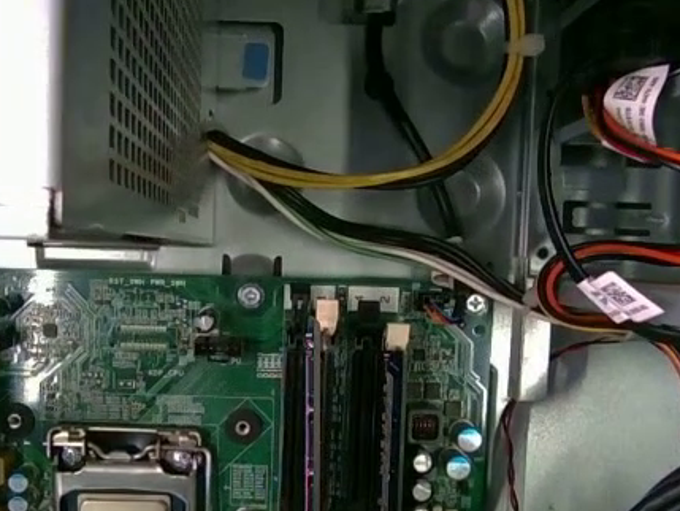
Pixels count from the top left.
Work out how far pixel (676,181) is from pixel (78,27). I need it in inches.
About 8.2 inches apart.

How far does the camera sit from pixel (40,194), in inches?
Around 2.3 inches.

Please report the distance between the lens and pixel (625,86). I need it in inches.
Somewhere near 6.1 inches.

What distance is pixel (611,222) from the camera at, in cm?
Depth: 21.8 centimetres.

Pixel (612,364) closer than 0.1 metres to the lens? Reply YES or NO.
NO

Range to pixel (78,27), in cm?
Somewhere near 6.4 centimetres.

